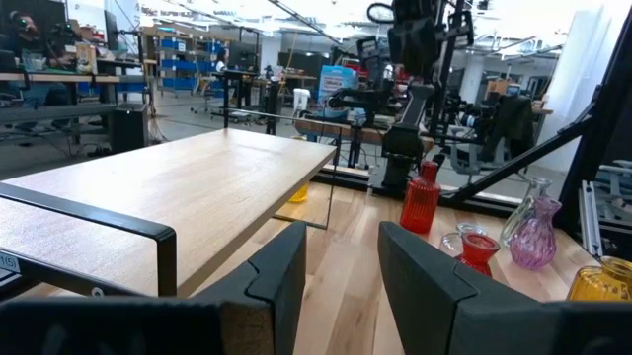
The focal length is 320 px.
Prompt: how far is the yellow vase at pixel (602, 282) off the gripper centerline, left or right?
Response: Estimate: 0.292 meters right.

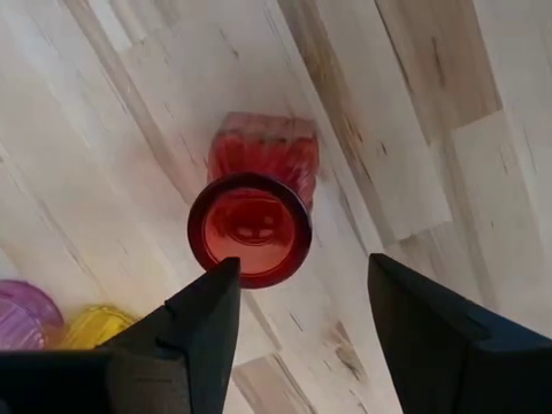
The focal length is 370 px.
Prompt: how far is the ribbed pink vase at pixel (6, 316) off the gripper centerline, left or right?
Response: Estimate: 0.169 meters left.

